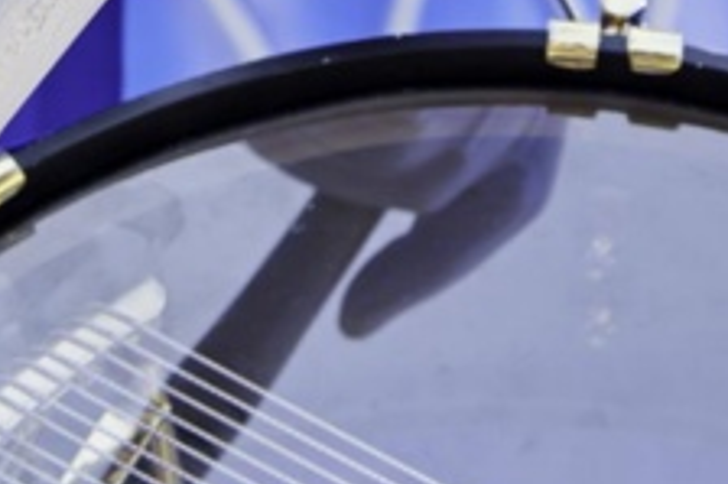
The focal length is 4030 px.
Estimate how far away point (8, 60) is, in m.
0.974
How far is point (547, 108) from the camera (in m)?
1.140
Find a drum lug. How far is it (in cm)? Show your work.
Pixel: (615, 34)
Edge pixels: (547, 34), (684, 40)
Apparent size = sqrt((684 - 547)^2 + (40 - 34)^2) = 137 px
Actual size ≈ 3.8 cm
Depth = focal length * actual size / apparent size = 4030 * 3.8 / 137 = 111.8 cm
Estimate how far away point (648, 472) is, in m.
1.073
